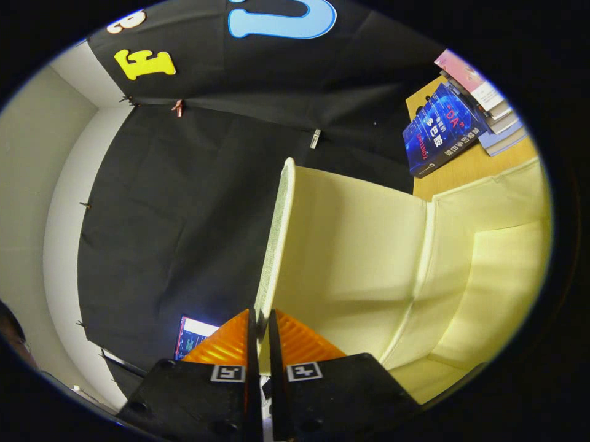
Point [177, 126] lies at a distance from the lit screen @ [192, 334] of about 1191 millimeters.
From the lens, the lit screen @ [192, 334] is about 584 millimeters away.
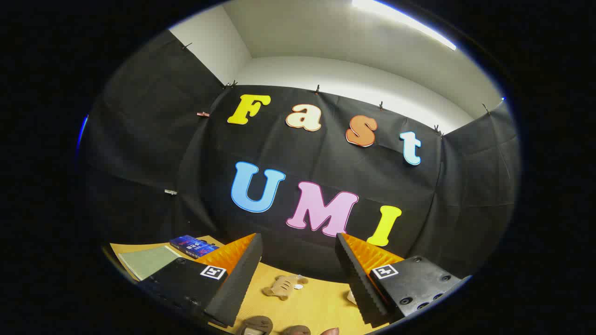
The small tan shoe @ [284, 286] lies at a distance from point [360, 221] of about 563 millimeters.
From the lens, point [417, 232] is about 698 millimeters away.
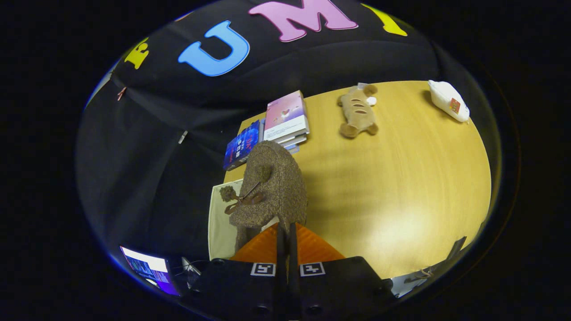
The wooden table @ [402, 178] lies at a distance from the blue book @ [241, 145] of about 620 millimeters.
From the lens, the brown plush toy @ [358, 111] is about 384 millimeters away.
